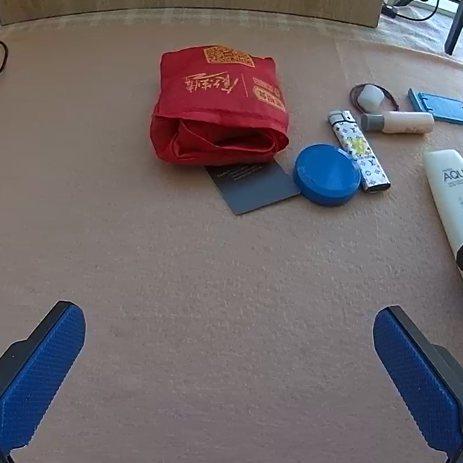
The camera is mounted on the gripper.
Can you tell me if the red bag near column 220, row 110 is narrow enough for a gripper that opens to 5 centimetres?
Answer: no
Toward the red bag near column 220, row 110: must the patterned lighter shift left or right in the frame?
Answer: left
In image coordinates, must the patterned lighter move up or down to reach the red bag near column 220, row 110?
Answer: up
